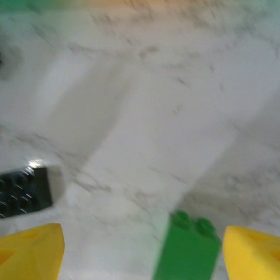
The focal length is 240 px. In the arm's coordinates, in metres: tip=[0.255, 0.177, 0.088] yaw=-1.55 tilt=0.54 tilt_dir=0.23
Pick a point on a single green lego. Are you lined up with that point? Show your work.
Single green lego: pixel (187, 258)
Spot straight below the gripper: (157, 207)
Error right in the picture ~ 0.019 m
Error up in the picture ~ -0.024 m
Picture right, in the arm's axes = (cos(yaw), sin(yaw)) = (cos(-1.55), sin(-1.55)) = (0.021, -1.000)
Picture up, in the arm's axes = (-sin(yaw), cos(yaw)) = (1.000, 0.021)
Move = error right * picture right + error up * picture up = 0.019 * (0.021, -1.000) + (-0.024) * (1.000, 0.021) = (-0.024, -0.020) m
New position = tip + move = (0.255, 0.177) + (-0.024, -0.020) = (0.231, 0.157) m
Distance to move = sqrt((-0.024)**2 + (-0.020)**2) = 0.031 m
Lined up (within 0.02 m)? 0.031 >= 0.02, so no
